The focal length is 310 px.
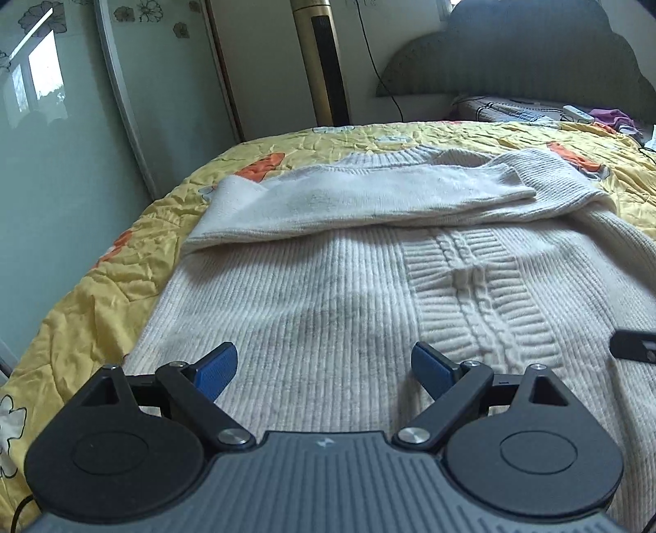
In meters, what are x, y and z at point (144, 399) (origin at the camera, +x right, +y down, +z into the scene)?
(-0.059, 0.042, 0.082)

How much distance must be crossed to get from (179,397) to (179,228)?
1.160 ft

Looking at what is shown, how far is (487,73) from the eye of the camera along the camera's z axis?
112.9 cm

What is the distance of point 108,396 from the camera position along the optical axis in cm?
7.4

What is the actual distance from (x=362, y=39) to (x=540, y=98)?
995mm

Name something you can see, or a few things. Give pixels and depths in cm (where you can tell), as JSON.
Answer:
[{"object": "pale green glass wardrobe door", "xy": [53, 135]}, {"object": "cream ribbed-knit sweater", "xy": [328, 295], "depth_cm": 20.6}]

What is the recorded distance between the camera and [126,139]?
2.460 ft

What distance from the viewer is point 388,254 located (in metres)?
0.243

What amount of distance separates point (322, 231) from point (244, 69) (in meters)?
1.487

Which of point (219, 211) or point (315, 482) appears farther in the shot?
point (219, 211)

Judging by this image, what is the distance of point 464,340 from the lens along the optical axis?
159mm

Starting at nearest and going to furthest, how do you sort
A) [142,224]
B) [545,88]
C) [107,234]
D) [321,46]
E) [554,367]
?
[554,367] < [142,224] < [107,234] < [321,46] < [545,88]

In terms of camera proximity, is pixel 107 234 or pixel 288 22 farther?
pixel 288 22

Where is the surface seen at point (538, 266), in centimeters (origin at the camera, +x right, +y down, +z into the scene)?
(17.0, -0.4, 20.1)

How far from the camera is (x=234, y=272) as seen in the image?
0.252 m

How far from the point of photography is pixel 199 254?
280 mm

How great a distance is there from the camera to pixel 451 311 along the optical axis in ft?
0.607

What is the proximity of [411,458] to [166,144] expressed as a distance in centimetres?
115.5
